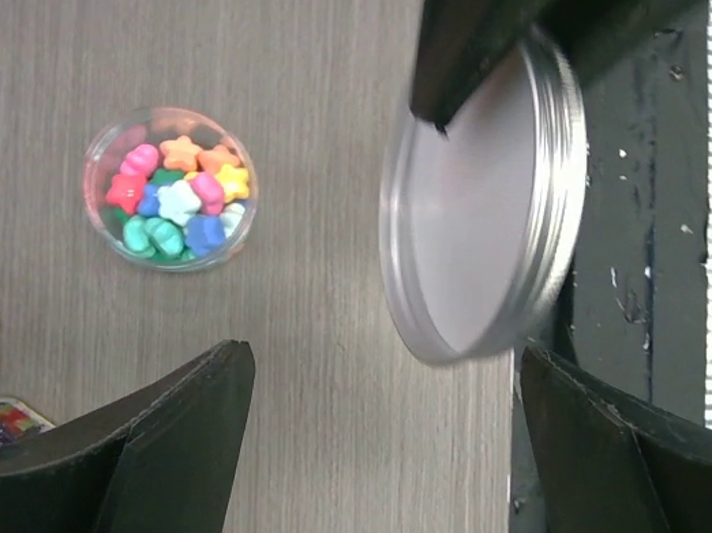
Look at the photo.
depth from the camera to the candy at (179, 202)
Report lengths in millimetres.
approx. 277 millimetres
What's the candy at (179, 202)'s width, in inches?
approx. 2.9 inches
